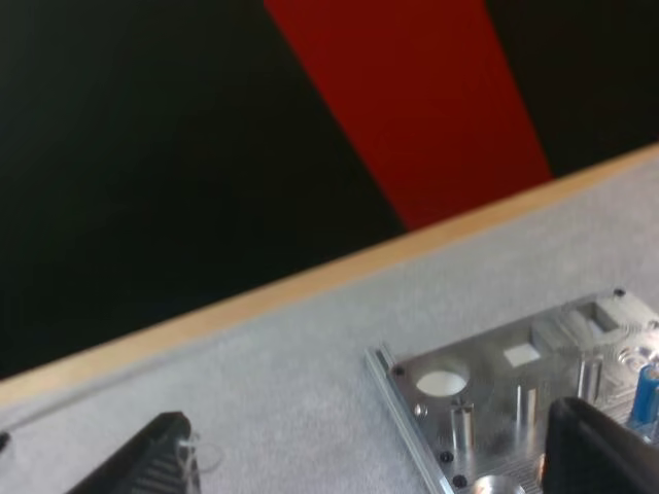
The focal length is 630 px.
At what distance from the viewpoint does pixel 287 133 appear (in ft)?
3.30

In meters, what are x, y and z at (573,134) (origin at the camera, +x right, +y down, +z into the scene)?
(0.437, -0.236, 1.200)

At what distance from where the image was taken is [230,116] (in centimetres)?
95.9

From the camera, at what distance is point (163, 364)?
691 mm

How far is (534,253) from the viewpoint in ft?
2.42

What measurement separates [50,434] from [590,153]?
1060 mm

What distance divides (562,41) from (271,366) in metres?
0.77

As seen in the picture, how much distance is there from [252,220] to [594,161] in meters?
0.69

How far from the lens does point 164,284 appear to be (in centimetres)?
109.6

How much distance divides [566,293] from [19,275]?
32.13 inches

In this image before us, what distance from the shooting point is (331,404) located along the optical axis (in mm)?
611

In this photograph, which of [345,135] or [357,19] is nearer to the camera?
[357,19]

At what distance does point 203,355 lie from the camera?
2.269 ft

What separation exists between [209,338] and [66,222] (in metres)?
0.40

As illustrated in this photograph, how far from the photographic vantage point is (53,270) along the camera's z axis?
1012 millimetres

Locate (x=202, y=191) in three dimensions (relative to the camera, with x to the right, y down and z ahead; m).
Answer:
(-0.226, -0.107, 1.012)

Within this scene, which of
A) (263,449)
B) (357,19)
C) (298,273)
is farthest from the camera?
(298,273)

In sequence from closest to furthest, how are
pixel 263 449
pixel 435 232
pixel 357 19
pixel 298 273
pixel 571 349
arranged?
pixel 571 349 < pixel 263 449 < pixel 435 232 < pixel 357 19 < pixel 298 273

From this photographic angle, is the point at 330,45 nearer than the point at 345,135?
Yes

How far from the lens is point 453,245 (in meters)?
0.78

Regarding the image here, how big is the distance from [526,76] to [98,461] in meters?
0.89

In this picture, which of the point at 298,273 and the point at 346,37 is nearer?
the point at 346,37

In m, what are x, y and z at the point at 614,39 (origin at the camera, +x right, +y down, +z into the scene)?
(0.473, -0.382, 1.103)
